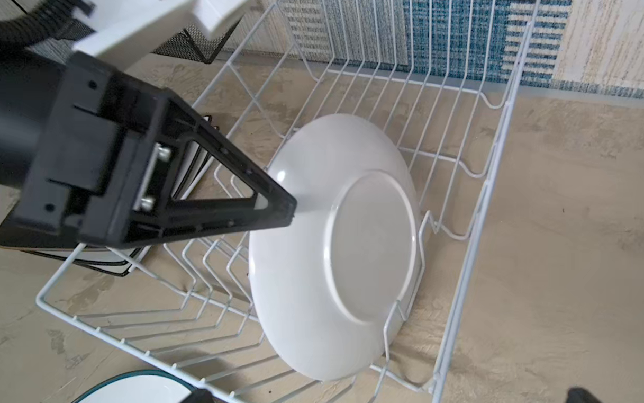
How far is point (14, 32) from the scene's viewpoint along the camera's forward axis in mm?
173

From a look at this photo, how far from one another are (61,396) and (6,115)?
37.2 cm

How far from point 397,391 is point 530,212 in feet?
0.730

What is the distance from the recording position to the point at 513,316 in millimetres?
310

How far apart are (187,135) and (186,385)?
0.865 feet

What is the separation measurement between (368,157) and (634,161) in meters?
0.319

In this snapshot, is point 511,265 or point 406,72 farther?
point 406,72

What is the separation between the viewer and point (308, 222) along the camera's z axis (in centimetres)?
23.8

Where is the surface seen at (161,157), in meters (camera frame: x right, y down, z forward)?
(-0.064, -0.017, 0.166)

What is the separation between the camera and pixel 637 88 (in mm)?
397

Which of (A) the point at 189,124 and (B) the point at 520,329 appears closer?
(A) the point at 189,124

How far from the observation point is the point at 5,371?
46.3 centimetres

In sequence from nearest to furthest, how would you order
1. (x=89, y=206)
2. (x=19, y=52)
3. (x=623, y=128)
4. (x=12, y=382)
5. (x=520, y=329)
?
(x=89, y=206)
(x=19, y=52)
(x=520, y=329)
(x=623, y=128)
(x=12, y=382)

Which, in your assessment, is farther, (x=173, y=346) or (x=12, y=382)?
(x=12, y=382)

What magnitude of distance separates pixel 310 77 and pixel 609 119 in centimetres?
42.5

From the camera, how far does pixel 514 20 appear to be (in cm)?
42.0

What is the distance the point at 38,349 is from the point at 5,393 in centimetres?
4.5

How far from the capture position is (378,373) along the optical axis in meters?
0.327

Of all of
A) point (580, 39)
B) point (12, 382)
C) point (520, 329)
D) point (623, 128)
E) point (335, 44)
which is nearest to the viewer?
point (520, 329)

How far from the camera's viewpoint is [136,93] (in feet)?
0.550

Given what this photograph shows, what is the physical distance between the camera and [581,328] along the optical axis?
285 millimetres

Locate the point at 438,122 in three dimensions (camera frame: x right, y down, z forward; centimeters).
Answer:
(15.8, -9.8, 45.7)

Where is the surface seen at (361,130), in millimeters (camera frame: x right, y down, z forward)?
(33, -53, 284)
